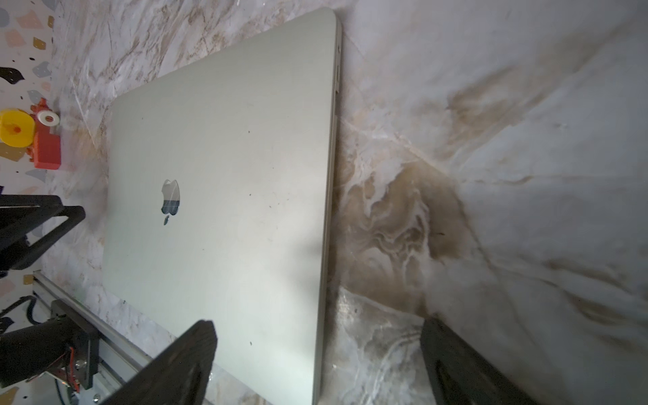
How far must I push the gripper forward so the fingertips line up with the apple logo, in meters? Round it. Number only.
0.12
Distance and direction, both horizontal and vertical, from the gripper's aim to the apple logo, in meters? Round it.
left: 0.14; up: 0.01
